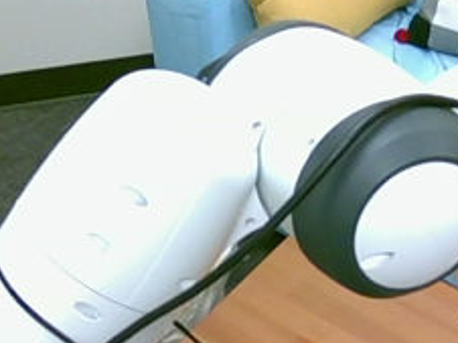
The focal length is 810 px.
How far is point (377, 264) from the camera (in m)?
0.392
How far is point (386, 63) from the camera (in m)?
0.438
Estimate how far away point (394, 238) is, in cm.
38.2
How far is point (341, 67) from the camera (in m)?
0.426
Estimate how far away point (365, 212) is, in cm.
37.8
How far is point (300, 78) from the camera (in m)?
0.432
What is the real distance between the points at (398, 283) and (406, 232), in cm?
3.5
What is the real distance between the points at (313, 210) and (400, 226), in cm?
4.2
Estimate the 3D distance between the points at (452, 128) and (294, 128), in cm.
7.9
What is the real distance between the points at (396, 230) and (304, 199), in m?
0.046
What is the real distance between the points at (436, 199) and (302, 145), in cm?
7.2
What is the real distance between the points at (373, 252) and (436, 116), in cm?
7.4
